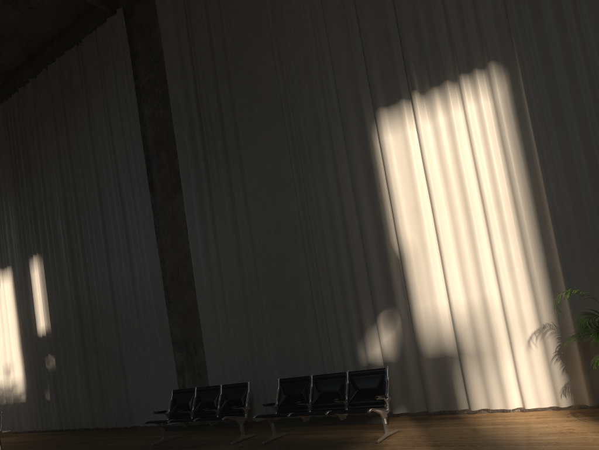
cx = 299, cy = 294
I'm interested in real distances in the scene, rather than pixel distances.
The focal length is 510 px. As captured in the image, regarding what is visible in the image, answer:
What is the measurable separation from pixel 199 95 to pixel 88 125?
11.2 feet

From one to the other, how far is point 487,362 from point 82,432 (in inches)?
372

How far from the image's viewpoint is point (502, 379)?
654 cm

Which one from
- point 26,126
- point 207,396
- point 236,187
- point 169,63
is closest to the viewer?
point 207,396

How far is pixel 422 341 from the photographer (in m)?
7.11

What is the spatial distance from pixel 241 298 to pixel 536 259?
15.6 feet

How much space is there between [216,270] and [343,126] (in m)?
3.37

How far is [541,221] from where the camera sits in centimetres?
628

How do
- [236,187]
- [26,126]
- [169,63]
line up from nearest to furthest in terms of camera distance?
1. [236,187]
2. [169,63]
3. [26,126]

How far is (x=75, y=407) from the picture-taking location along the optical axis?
11.9 meters

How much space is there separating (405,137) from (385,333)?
2.77 m

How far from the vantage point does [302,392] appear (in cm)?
738

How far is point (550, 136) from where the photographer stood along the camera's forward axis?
6.17 metres

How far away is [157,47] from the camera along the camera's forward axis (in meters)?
10.3

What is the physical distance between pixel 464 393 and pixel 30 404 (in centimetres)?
1120

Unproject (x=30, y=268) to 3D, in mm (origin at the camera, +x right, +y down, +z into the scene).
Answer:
(-6773, -654, 12954)

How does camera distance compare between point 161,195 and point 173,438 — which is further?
point 161,195

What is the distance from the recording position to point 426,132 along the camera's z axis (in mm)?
7026

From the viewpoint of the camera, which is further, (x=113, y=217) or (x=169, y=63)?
(x=113, y=217)

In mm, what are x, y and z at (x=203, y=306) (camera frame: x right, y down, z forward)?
(-1779, 214, 9561)

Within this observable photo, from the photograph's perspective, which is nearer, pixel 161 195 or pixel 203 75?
pixel 203 75

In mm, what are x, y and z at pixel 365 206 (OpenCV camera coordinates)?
(971, -1297, 7583)

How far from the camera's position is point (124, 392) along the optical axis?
10.9 meters
